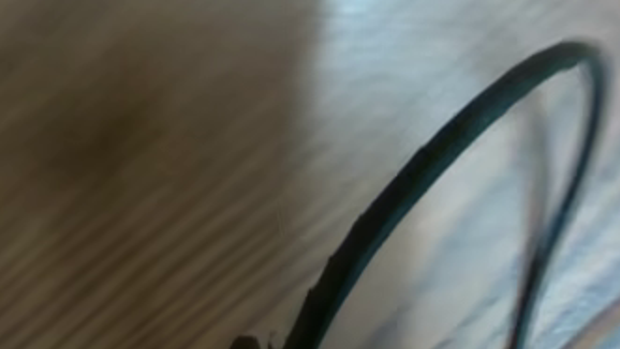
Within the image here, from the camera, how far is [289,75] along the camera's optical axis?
12.9 centimetres

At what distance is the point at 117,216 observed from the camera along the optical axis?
13.5 centimetres

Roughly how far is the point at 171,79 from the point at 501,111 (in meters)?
0.072

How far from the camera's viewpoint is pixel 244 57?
12.7 centimetres

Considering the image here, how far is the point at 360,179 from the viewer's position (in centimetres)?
13.6

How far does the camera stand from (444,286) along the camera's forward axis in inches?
5.70

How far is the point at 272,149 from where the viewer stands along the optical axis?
0.133 m

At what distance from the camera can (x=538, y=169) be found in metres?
0.139

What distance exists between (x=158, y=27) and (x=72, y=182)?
0.129 feet

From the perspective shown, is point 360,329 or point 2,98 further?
point 360,329

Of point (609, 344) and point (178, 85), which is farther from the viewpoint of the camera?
point (609, 344)

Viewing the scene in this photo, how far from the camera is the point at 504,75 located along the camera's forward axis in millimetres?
132

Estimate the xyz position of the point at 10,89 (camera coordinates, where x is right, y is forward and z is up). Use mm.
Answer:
(-64, 126, 18)

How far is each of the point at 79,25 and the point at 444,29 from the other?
76mm

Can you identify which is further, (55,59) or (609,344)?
(609,344)

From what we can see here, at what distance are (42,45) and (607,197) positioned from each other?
129mm

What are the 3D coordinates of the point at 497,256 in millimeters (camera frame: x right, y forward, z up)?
(43, 144, -19)

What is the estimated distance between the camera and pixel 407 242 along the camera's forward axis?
0.141 metres

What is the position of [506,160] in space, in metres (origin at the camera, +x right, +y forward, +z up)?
(0.043, 0.137, 0.003)

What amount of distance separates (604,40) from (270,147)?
0.075 m

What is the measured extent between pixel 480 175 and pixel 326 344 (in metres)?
0.054
